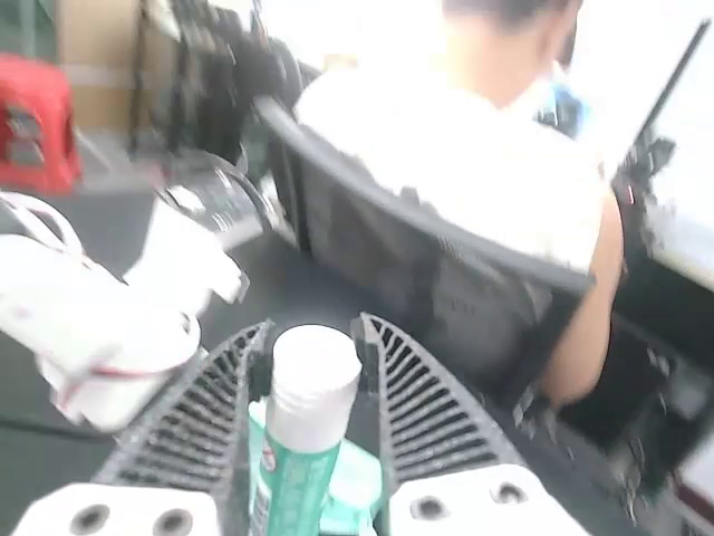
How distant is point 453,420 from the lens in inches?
3.69

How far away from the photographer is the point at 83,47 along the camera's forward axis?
2.067 meters

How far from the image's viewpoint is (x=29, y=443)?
14.45 inches

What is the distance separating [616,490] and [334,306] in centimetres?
115.0

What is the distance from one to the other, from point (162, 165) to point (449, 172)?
5.878ft

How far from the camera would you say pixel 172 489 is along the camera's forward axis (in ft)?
0.256

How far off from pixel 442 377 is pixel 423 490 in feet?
0.101

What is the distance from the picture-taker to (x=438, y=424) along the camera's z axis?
0.093 metres

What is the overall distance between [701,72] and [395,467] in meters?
1.725

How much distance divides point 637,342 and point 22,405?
1.369 meters

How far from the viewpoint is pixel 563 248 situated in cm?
52.2

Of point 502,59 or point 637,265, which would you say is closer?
point 502,59

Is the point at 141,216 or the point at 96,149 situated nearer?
the point at 141,216

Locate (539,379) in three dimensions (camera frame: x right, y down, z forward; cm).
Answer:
(24.0, 15.0, 64.4)

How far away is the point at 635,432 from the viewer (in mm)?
1401

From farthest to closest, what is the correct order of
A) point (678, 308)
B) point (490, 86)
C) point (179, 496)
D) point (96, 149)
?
point (96, 149)
point (678, 308)
point (490, 86)
point (179, 496)

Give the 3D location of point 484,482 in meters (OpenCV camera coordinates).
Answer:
(0.020, 0.034, 0.077)

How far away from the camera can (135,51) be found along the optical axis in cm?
217.3

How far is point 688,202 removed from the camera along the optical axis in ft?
4.681

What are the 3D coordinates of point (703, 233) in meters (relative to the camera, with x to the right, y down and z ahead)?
(0.970, -0.074, 1.393)

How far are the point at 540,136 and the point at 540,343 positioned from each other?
0.801 ft

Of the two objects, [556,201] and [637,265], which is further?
[637,265]

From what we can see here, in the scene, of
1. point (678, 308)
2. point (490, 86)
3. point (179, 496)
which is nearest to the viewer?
point (179, 496)
